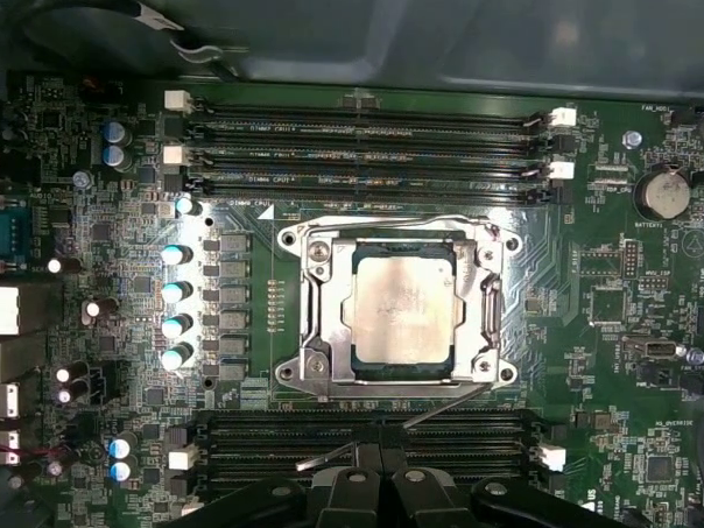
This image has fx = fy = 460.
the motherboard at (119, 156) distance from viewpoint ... 17.7 cm
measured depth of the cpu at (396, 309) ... 18.8 cm
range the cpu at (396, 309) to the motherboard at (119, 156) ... 12.4 cm
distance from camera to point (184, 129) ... 17.1 cm
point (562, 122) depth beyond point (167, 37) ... 2.4 cm
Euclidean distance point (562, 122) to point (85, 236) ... 19.5 cm
